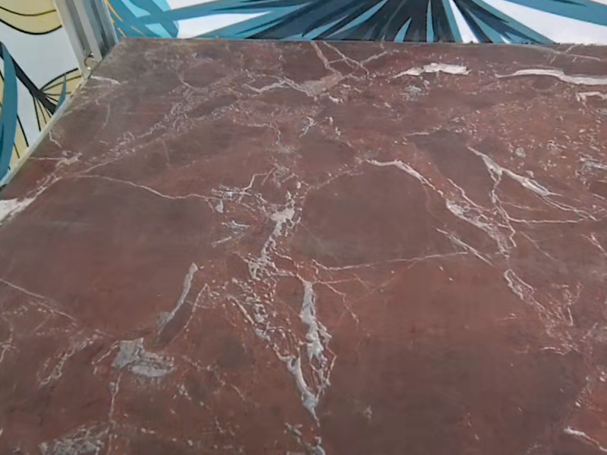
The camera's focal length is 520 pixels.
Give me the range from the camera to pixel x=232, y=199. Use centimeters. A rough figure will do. Its depth is about 32 cm.
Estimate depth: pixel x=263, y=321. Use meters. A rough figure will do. Close to 0.26 m.
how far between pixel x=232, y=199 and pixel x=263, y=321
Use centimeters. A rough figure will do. Roughly 9 cm.
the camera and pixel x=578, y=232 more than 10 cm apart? yes
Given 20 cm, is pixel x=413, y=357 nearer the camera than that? no
